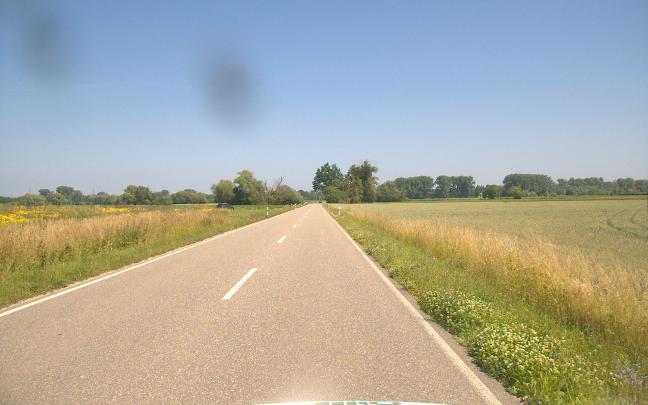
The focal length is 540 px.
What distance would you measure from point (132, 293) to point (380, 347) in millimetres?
5015

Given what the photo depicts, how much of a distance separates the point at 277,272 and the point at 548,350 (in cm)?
737

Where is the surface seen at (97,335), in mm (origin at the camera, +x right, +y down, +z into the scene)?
(-2644, 1481, 6214)

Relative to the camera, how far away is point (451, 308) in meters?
6.93

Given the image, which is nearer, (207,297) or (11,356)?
(11,356)

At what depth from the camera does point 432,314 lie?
752 centimetres

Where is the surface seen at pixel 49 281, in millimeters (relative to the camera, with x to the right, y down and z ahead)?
(-4988, 1401, 9724)

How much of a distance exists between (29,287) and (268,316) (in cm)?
455

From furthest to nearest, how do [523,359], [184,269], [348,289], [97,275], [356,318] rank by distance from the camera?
[184,269] > [97,275] > [348,289] > [356,318] > [523,359]

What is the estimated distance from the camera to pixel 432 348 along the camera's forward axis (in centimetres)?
573

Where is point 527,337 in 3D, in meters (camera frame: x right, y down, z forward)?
(1.99, 1.33, 5.49)

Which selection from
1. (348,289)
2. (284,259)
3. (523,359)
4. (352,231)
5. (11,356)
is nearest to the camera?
(523,359)

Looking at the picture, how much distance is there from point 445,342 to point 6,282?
27.2 feet

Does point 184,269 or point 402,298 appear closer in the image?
point 402,298

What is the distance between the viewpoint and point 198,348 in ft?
18.8

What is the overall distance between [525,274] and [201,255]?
369 inches

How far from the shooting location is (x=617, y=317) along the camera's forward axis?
6.35m

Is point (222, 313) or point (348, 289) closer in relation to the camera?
point (222, 313)

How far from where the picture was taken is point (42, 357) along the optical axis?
17.6 feet

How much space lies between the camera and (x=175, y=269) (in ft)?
40.0

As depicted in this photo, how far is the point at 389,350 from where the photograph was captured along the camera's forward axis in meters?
5.64

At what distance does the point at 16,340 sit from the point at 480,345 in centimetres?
510

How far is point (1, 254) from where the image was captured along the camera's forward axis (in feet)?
37.9
